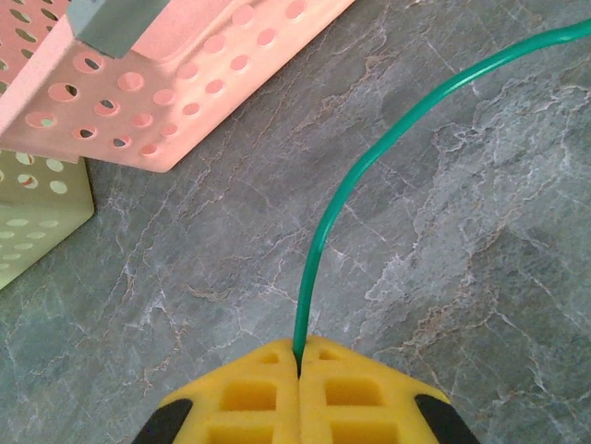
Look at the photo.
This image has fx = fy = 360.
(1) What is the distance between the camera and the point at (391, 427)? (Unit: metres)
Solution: It's about 0.059 metres away.
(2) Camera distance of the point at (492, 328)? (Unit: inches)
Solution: It's 4.5 inches away.
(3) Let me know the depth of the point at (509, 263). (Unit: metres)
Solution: Approximately 0.114 metres.
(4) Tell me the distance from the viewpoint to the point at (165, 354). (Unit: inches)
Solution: Approximately 7.1 inches.
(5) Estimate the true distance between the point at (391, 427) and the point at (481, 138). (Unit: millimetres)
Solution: About 100 millimetres, straight-line.
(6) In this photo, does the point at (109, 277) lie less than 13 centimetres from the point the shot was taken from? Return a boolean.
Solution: false
